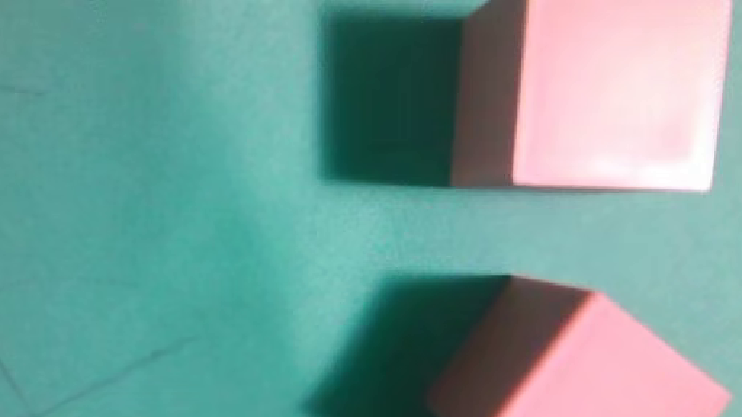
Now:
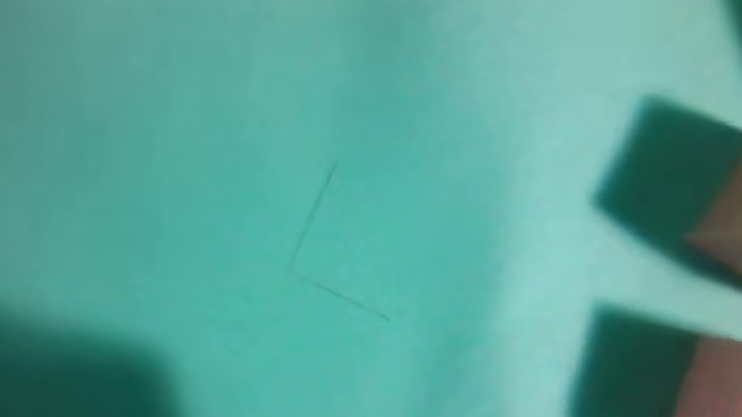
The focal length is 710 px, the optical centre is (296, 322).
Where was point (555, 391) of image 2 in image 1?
[299, 143]
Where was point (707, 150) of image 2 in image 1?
out of view
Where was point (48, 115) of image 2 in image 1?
out of view
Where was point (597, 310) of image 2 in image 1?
[324, 15]
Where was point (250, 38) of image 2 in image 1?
out of view
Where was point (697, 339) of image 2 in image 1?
[462, 23]
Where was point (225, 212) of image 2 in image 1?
out of view
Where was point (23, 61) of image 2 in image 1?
out of view
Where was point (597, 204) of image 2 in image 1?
out of view
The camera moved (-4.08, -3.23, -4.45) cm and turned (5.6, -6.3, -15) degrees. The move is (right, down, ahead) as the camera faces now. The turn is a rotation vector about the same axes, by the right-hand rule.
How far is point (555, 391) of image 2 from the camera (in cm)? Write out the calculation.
Match in image 1: (299, 143)
Lens distortion: small
Without the rotation = (299, 143) rotated by (-5.6, 6.3, 15) degrees = (413, 230)
Shift in y = 230 - 391 = -161 px
Pixels from centre = 230 - 322 = -92 px
Depth = (focal length × move down - pixels from centre × move ahead) / shift = (710 × (-3.23) - (-92) × (-4.45)) / (-161) = (-2293.3 - 409.4) / (-161) = -2702.7 / (-161) = 16.8 cm
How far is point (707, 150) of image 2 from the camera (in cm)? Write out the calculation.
Match in image 1: out of view, so can't triangulate
Estimated depth ≈ 16.5 cm
